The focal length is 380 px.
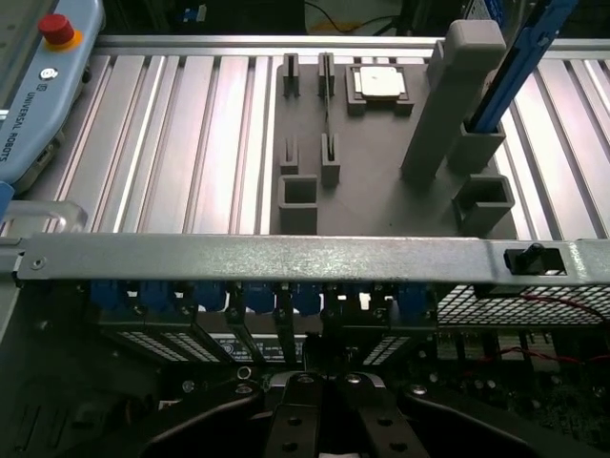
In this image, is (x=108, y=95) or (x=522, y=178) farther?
(x=108, y=95)

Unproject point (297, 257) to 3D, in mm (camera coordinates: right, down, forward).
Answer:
(-2, 8, 125)

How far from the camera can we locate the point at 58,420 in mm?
145

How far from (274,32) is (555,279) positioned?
49.26 inches

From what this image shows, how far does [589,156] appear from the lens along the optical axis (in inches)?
14.23

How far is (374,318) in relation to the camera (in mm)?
157

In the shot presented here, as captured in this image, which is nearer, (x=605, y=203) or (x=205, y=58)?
(x=605, y=203)

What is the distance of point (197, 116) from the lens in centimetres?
38.3

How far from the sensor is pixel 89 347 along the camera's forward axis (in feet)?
0.54

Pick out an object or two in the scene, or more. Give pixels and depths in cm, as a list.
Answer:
- metal rail (286,256): 12.5 cm

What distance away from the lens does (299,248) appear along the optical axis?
12.6cm

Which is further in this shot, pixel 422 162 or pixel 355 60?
pixel 355 60

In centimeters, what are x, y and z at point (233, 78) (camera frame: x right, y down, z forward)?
(-7.8, -17.0, 41.0)

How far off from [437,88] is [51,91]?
340mm

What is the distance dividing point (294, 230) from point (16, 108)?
10.89 inches

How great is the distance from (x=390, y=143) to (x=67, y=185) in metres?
0.30

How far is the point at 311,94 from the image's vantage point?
389 mm

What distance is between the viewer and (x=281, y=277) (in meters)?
0.12
